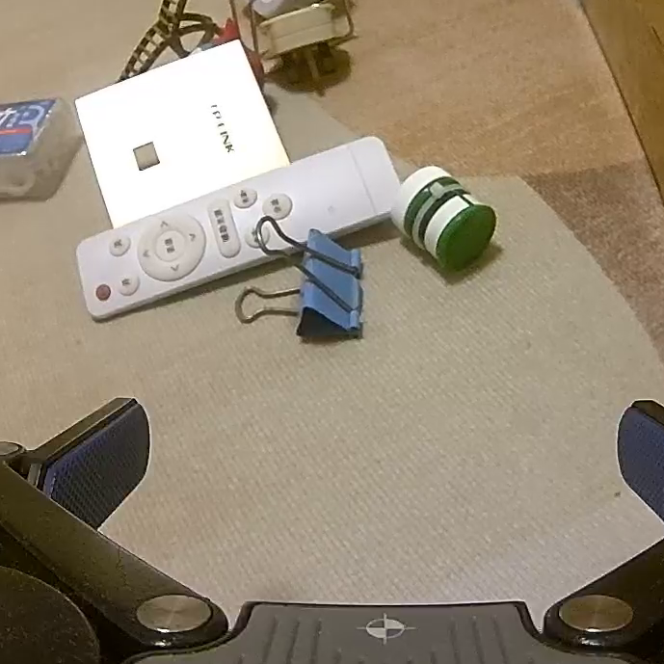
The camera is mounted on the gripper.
What's your best estimate of how long the white remote control is?
A. 9.6 cm B. 32.4 cm C. 21.6 cm D. 14.4 cm
D.
What's the depth to the white remote control?
A. 29.6 cm B. 13.6 cm
A.
What's the z-distance of the blue binder clip near [329, 295] from the camera?
A. 27.3 cm B. 71.8 cm C. 116.4 cm D. 44.3 cm
A.
